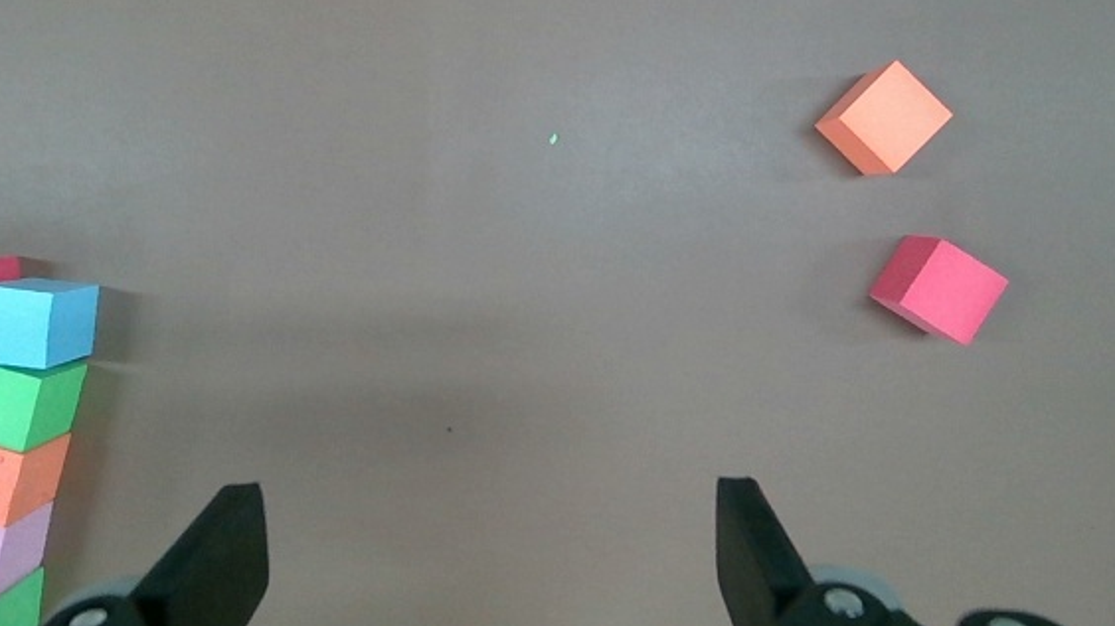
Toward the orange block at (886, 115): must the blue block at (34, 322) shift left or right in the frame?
right
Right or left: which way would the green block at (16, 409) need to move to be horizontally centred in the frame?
right
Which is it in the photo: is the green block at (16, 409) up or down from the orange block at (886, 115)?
down
